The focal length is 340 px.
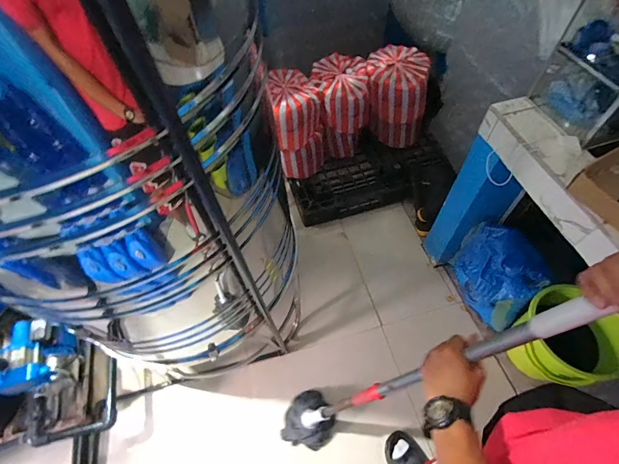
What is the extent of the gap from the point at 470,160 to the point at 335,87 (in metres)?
0.714

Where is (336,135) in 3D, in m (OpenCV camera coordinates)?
(0.140, -0.494, 1.735)

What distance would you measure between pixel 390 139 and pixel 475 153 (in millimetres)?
690

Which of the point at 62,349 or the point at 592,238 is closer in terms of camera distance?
the point at 592,238

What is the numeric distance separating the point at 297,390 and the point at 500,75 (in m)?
1.443

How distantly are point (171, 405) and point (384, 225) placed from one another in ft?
4.133

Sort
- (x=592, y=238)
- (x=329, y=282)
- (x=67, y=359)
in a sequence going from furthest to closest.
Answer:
(x=329, y=282), (x=67, y=359), (x=592, y=238)

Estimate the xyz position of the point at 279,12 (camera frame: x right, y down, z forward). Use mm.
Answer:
(-167, -1240, 1909)

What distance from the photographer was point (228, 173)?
810 millimetres

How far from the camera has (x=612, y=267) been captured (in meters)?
0.339

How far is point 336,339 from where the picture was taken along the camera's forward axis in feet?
4.834

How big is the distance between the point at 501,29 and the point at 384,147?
30.57 inches

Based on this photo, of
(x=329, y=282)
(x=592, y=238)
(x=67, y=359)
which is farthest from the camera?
(x=329, y=282)

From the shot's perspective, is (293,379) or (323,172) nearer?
(293,379)

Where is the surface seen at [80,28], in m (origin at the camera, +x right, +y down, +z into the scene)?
(-0.305, -0.272, 0.452)

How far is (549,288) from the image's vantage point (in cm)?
120.4

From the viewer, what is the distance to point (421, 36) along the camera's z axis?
5.996 feet

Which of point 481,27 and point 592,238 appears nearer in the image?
point 592,238

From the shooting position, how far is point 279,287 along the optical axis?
1.215m

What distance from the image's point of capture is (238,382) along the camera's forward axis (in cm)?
134.5

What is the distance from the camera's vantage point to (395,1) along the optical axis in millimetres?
1697

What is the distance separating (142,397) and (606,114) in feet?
5.700

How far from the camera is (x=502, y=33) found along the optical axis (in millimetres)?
1116
